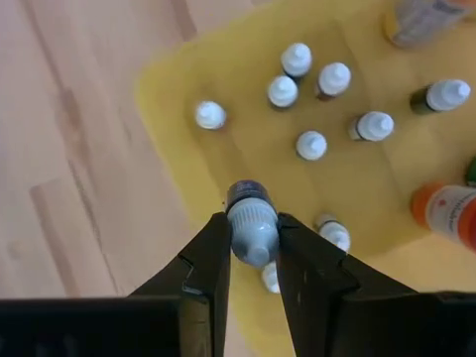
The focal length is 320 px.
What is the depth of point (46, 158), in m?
0.26
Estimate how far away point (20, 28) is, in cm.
25.7
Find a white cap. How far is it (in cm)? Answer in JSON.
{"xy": [311, 145], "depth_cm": 19.4}
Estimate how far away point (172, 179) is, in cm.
25.1
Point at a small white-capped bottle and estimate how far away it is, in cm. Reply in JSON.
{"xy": [371, 128], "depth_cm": 19.0}
